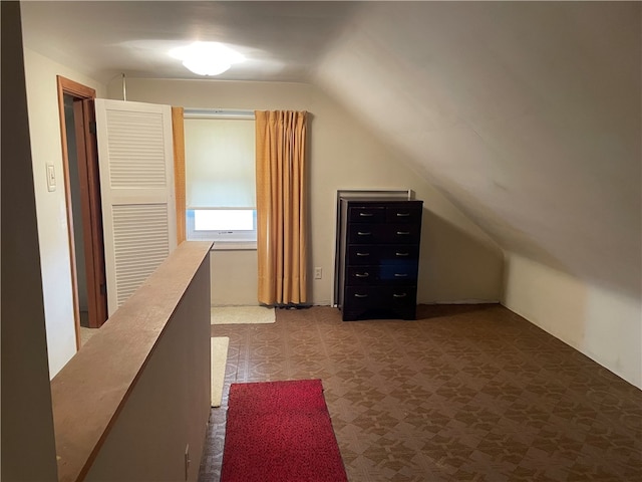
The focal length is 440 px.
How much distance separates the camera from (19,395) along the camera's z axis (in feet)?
1.55

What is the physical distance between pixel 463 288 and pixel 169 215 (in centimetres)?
291

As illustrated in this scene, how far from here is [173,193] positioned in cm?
371

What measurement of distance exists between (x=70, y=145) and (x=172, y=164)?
100cm

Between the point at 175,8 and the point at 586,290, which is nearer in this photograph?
the point at 175,8

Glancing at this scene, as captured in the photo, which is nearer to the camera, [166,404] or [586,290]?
[166,404]

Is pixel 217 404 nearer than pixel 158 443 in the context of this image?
No

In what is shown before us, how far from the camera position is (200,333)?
2045 mm

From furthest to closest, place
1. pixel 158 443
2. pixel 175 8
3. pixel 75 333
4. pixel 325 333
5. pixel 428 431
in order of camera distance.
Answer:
1. pixel 325 333
2. pixel 75 333
3. pixel 428 431
4. pixel 175 8
5. pixel 158 443

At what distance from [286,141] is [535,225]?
84.8 inches

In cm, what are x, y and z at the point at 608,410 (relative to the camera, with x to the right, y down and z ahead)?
(166, 98, 253)

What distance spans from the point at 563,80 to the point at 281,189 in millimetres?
2832

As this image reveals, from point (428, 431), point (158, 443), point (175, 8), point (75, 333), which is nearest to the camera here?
point (158, 443)

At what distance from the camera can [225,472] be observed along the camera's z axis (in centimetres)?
198

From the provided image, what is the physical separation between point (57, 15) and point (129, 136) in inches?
61.9

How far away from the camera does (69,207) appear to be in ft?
9.76

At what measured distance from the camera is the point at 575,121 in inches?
59.1

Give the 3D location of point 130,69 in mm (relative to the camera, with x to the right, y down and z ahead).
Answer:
(-1480, -1331, 3416)

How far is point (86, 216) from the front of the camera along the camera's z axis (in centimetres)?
353

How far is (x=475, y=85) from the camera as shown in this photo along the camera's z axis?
176 cm

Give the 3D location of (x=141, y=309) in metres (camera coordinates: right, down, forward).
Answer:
(-0.55, 0.21, 1.34)

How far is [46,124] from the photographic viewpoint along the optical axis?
266cm

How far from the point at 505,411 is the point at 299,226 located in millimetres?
2274
